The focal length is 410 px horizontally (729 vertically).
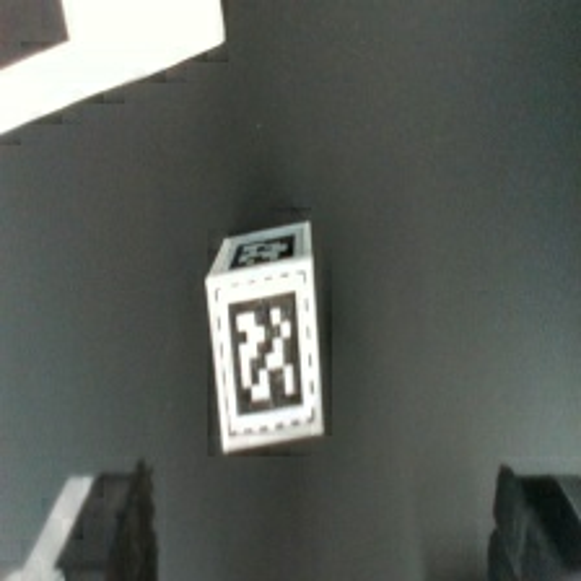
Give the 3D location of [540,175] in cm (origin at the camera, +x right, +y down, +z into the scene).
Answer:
(8.6, -2.2, 14.3)

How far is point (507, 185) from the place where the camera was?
5.65 inches

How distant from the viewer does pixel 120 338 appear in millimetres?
151

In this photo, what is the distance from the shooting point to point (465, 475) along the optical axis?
159 mm

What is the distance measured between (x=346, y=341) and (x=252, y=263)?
45 mm

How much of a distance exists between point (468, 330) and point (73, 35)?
0.148 meters

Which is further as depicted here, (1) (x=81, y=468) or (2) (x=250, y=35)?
(1) (x=81, y=468)

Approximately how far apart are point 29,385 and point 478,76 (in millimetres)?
173

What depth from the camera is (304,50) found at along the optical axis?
5.40 inches

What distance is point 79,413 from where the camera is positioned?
0.509 feet

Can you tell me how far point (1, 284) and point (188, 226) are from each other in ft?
0.226

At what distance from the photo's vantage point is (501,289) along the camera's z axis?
14.9cm

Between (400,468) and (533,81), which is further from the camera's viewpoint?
(400,468)

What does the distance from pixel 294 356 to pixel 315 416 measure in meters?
0.012

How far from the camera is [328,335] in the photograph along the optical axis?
0.151 metres

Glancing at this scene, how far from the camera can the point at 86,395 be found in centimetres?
15.4

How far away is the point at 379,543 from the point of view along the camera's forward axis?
16.4cm

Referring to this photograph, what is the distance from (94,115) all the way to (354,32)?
0.292 feet

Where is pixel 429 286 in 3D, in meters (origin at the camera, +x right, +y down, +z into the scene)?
(0.049, 0.000, 0.149)

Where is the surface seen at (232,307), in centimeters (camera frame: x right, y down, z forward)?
(-1.8, 0.3, 11.9)
